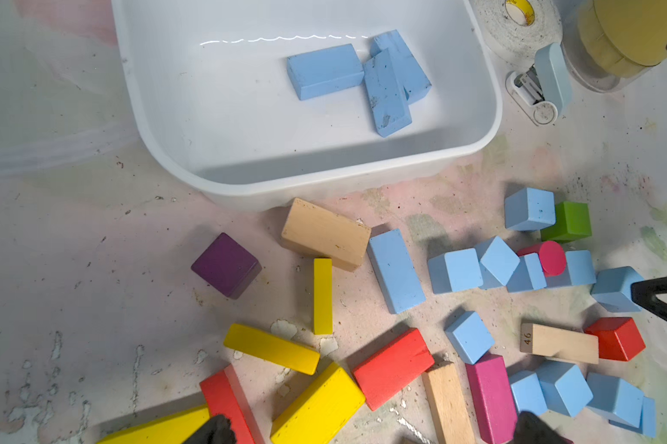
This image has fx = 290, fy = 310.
Prompt: Estimate the brick's real width, not how big it looks in the image. I need it in centimetres. Digits only.
Response: 3.1

Prompt: Sanity check: how long is the brick really, in centimetres? Digits only.
Response: 6.0

Prompt: How far is the brick from me, looking through this camera, in centimetres? Digits only.
Response: 22.9

Prompt: Estimate the distance between the camera and the pale blue stapler. I need it in centimetres. Digits only.
Response: 29.1

Prompt: how far is the brick at pixel (393, 271) from the pale blue stapler at pixel (543, 83) in real life
I need it in centimetres. Digits only.
Response: 24.1

